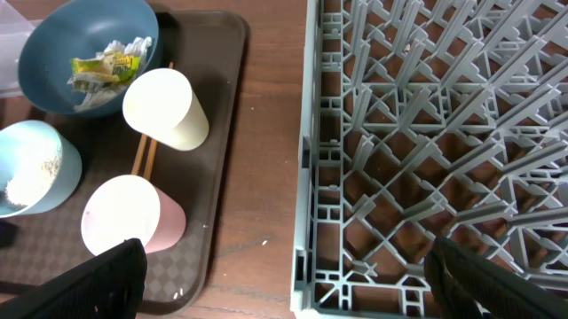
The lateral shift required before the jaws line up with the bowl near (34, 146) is 32.3 centimetres to the left.
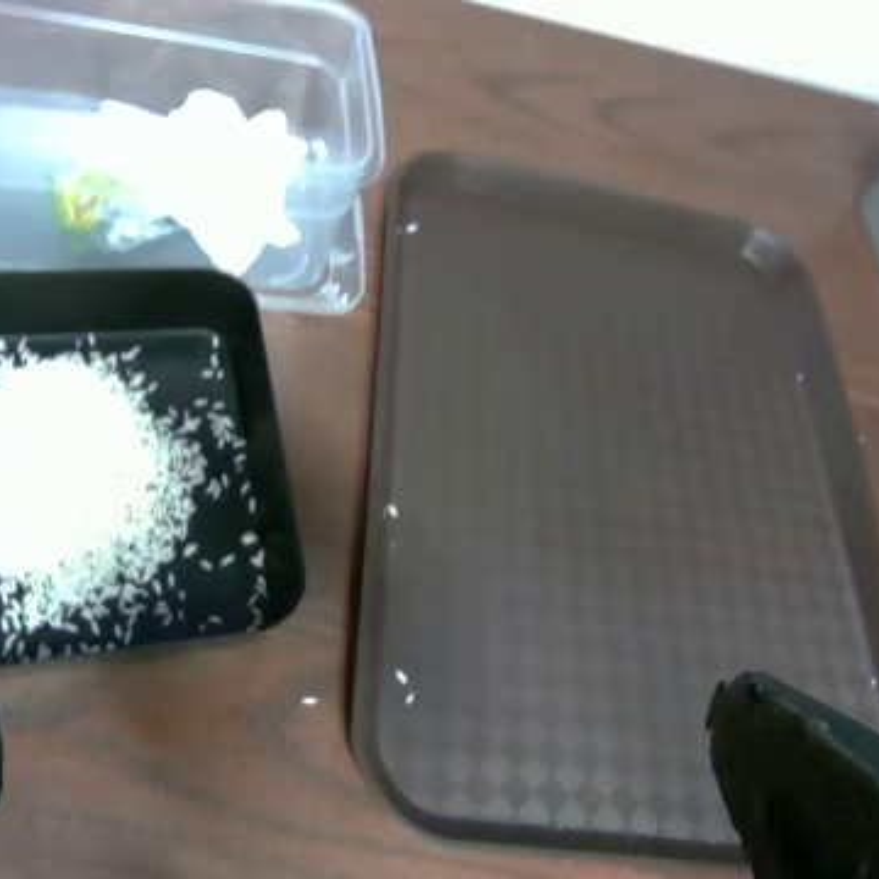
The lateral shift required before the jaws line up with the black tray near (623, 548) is 14.5 centimetres to the right.
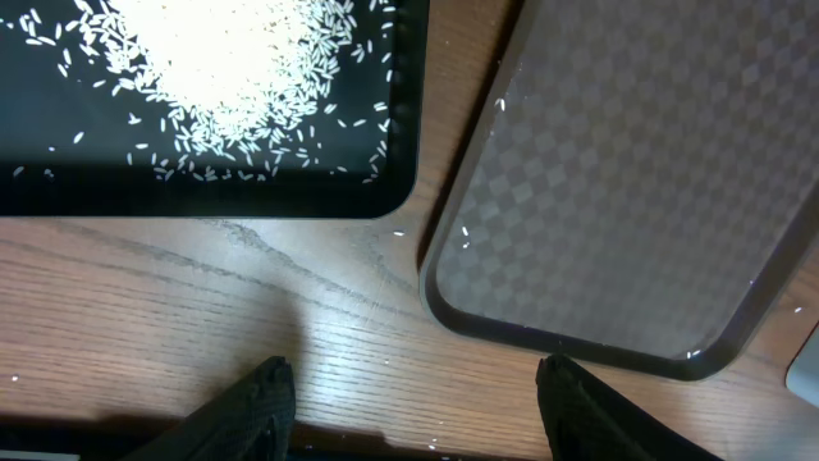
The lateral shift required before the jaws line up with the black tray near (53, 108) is 17.9 centimetres to the left.
